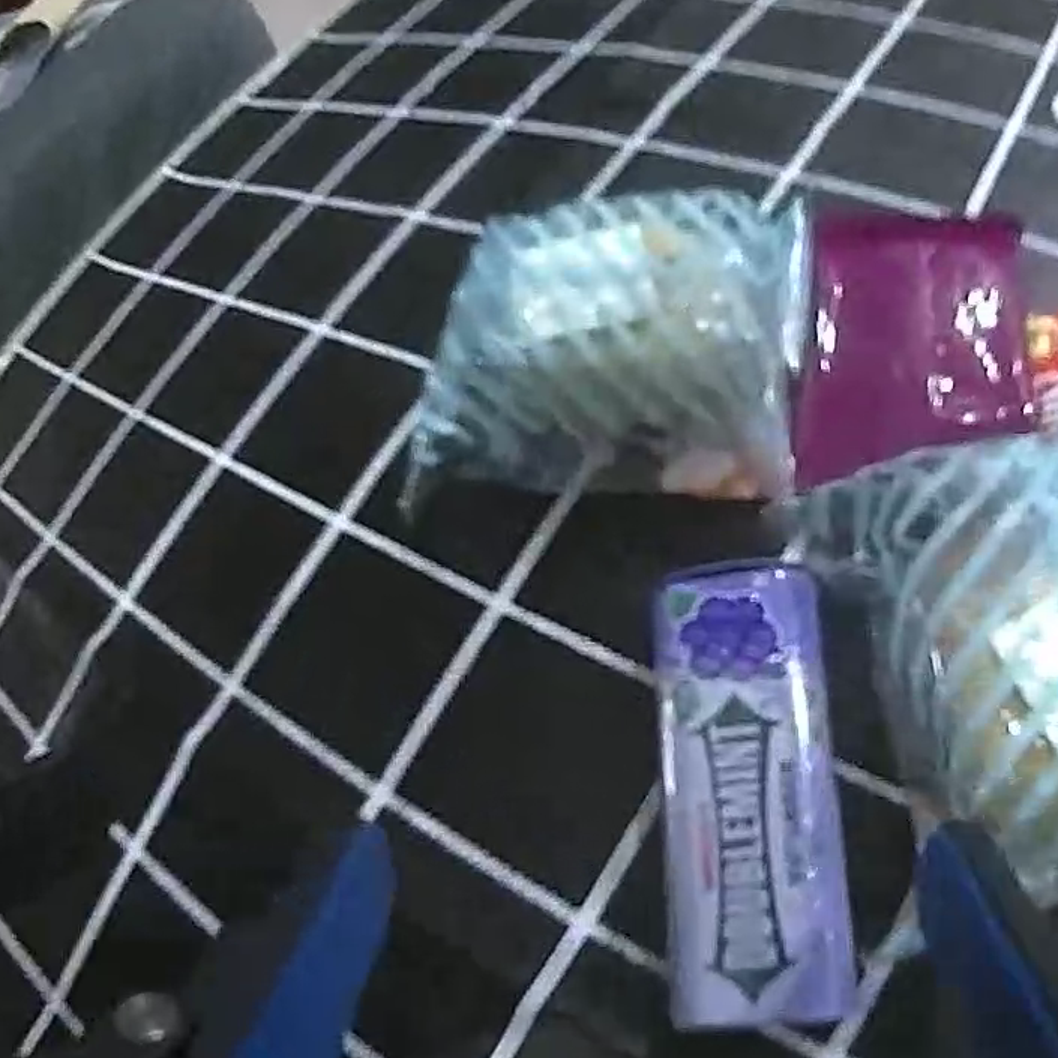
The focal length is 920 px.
How far should the jaws open to grab the purple gum can at <761, 949>, in centimetres?
=> Maybe 2.9 cm.
Depth to the purple gum can at <761, 949>, please. Measure in centimetres.
=> 13.4 cm, roughly.
